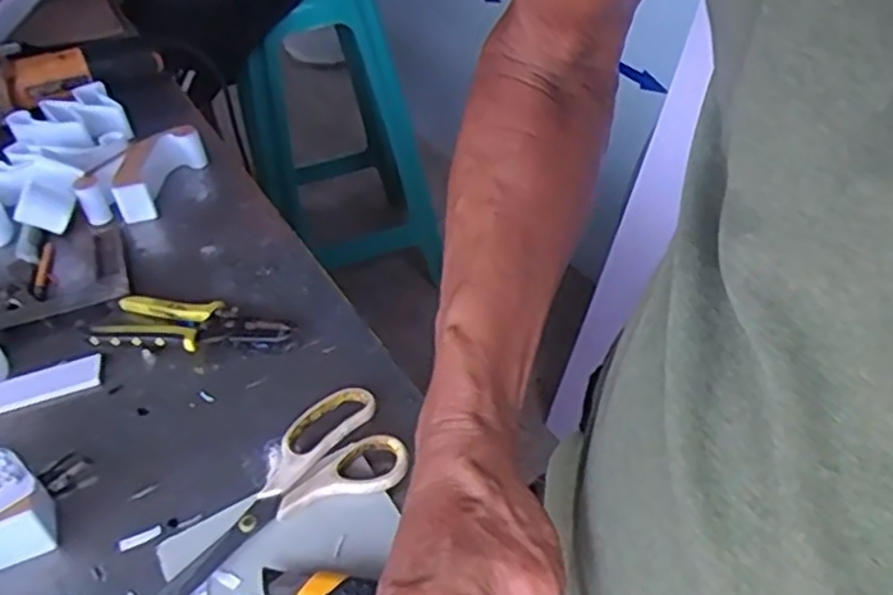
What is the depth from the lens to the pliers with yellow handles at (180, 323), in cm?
64.6
